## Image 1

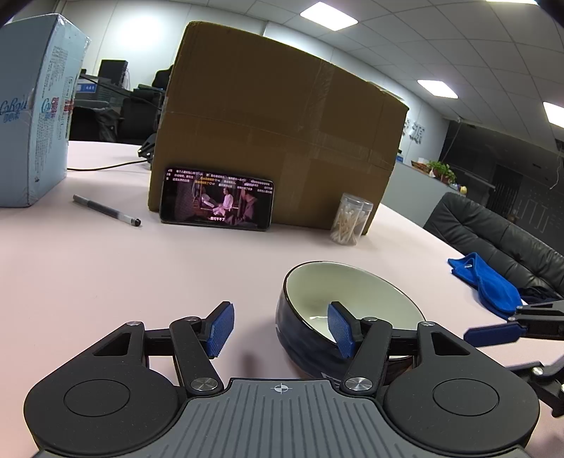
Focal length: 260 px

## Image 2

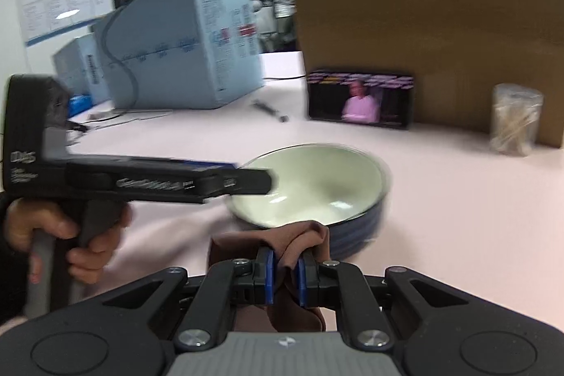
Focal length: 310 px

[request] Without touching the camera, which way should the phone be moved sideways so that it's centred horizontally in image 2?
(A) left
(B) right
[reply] A
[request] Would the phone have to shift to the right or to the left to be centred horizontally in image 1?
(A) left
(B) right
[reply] B
